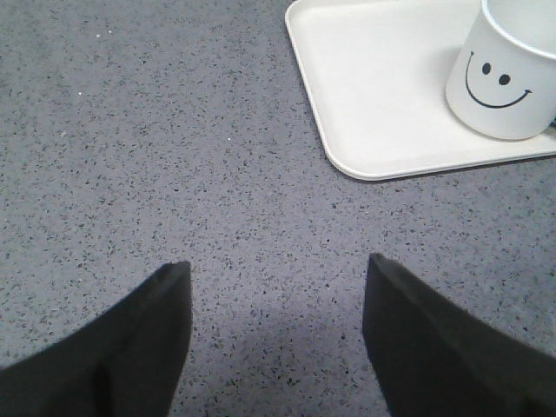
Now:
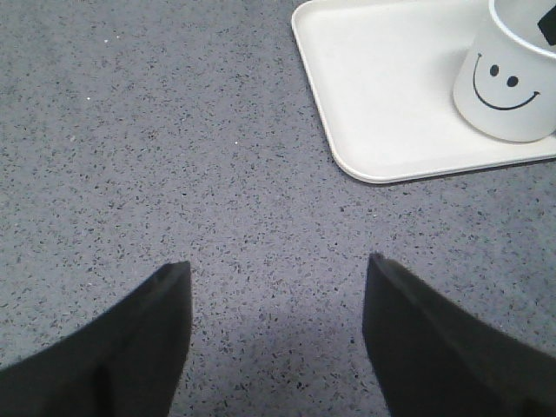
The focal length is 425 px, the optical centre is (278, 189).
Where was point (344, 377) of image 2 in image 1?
[334, 373]
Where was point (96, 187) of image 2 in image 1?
[87, 182]
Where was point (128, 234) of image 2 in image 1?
[119, 230]
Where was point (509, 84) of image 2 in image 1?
[501, 82]
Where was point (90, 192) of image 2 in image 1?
[81, 187]
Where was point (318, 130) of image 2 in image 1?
[311, 127]
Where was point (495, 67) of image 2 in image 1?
[487, 65]
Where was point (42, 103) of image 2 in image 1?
[32, 98]
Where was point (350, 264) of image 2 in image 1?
[342, 261]
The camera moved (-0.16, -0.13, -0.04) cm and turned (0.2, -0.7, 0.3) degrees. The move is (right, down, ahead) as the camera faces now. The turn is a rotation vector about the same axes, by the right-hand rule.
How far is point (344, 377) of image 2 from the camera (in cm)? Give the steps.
In image 1: (334, 373)
Lens distortion: small
Corrected for the turn = (334, 373) rotated by (-0.2, 0.7, -0.3) degrees = (340, 375)
Shift in x = 340 - 344 = -4 px, too small to triangulate
Estimated depth ≈ 24.7 cm
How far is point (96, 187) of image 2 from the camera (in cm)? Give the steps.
In image 1: (87, 182)
Lens distortion: small
Corrected for the turn = (87, 182) rotated by (-0.2, 0.7, -0.3) degrees = (93, 184)
Shift in x = 93 - 96 = -3 px, too small to triangulate
Estimated depth ≈ 31.5 cm
